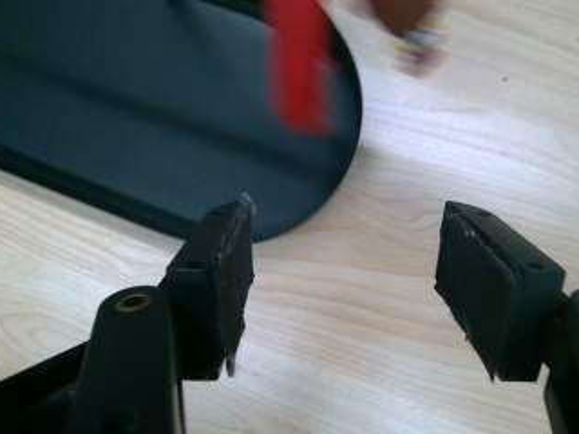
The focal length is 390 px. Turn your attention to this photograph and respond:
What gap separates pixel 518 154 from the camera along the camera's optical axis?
229 millimetres

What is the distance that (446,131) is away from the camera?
0.768 feet

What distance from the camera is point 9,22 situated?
26.6 cm

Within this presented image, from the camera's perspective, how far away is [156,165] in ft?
0.82

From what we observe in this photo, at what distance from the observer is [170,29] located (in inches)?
9.98

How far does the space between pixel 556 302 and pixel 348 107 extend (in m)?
0.19

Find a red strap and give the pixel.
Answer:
(297, 62)

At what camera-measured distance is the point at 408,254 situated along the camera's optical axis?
0.761 ft

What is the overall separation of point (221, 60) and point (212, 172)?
71mm

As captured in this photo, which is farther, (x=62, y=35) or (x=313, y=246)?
(x=62, y=35)

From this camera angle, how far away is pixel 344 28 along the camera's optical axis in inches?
9.68

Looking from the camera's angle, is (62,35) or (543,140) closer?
(543,140)

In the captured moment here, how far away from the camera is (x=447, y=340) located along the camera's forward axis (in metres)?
0.23

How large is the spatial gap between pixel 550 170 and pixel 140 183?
0.25m

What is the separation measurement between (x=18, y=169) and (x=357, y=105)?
0.22 meters

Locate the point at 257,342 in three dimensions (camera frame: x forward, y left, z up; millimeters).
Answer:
(239, 19, -76)

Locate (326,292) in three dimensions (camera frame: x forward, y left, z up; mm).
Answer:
(236, -23, -45)

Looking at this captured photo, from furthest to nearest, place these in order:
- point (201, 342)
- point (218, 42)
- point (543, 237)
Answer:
1. point (218, 42)
2. point (543, 237)
3. point (201, 342)

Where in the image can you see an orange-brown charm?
(402, 18)
